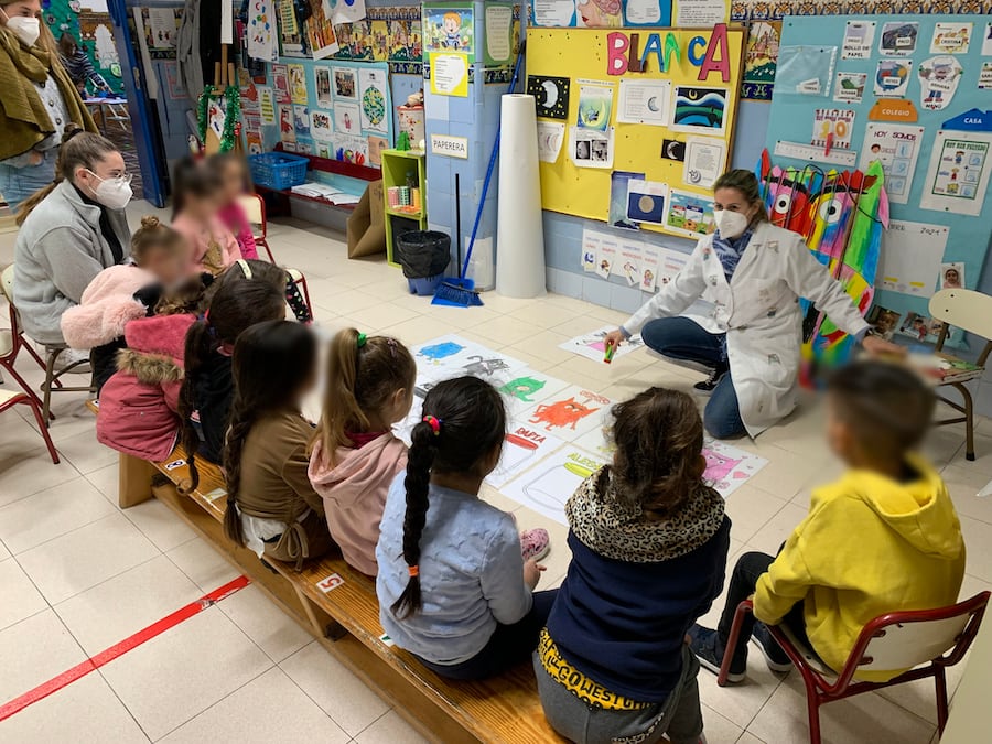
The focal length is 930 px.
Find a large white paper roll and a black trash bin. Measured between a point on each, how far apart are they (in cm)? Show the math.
Large white paper roll: at (518, 202), depth: about 453.4 cm
Black trash bin: at (423, 259), depth: about 432.0 cm
Offset in the image plane: about 54.2 cm
Depth offset = 453.4 - 432.0 = 21.4 cm
Total distance = sqrt(offset in the image plane^2 + depth offset^2) = sqrt(54.2^2 + 21.4^2) = 58.3 cm
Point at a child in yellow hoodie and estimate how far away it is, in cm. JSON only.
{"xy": [853, 534], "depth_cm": 187.8}
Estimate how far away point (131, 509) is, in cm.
304.3
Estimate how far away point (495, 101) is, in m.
4.494
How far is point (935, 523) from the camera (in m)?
1.781
